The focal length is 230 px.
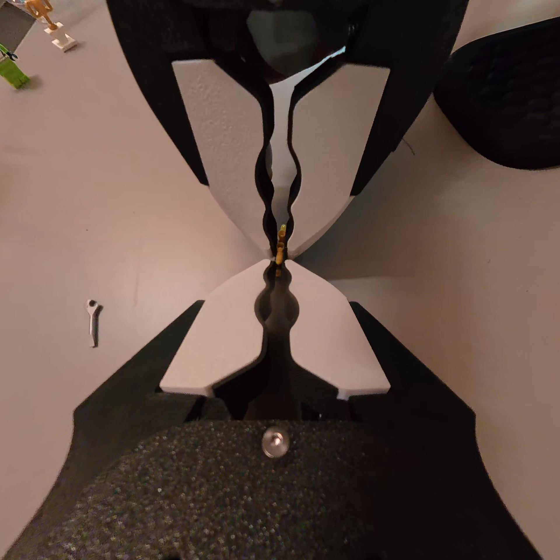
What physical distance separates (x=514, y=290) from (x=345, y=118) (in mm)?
158

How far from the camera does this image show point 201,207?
0.565 feet

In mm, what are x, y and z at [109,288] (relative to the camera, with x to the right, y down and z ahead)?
(-112, 5, 154)

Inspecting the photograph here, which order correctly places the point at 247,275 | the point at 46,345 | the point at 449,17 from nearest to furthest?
the point at 449,17 < the point at 247,275 < the point at 46,345

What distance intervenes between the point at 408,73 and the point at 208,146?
67 millimetres

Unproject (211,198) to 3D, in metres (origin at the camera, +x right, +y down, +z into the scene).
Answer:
(-0.051, -0.061, 0.174)

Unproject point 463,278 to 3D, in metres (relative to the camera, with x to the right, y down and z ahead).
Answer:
(0.118, -0.001, 0.152)

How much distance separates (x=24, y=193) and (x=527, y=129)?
371 mm

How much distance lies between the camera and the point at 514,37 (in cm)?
19.3

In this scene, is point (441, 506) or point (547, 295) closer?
point (441, 506)

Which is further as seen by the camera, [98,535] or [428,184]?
[428,184]

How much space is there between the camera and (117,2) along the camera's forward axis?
0.062 meters

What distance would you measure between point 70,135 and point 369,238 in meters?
0.255

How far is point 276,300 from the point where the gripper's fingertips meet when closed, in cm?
2.3

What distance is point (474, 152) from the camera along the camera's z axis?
7.19 inches

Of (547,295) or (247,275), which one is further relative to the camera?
(547,295)

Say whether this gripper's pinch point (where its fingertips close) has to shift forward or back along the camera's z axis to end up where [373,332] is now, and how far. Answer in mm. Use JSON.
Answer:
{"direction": "back", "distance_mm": 62}

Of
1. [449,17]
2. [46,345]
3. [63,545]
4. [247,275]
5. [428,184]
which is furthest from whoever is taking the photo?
[428,184]

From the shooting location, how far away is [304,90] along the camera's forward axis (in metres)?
0.073

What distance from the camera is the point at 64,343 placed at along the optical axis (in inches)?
5.65

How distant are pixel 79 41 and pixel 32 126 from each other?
4.40 inches

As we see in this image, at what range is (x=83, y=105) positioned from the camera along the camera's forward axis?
8.09 inches

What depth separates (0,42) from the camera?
0.766 feet

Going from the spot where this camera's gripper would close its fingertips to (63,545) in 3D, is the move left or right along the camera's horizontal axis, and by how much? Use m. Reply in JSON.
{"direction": "left", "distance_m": 0.032}

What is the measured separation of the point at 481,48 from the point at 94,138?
325 millimetres

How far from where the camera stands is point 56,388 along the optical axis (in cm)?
13.5

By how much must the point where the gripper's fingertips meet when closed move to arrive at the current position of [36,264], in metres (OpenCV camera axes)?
(-0.165, -0.001, 0.016)
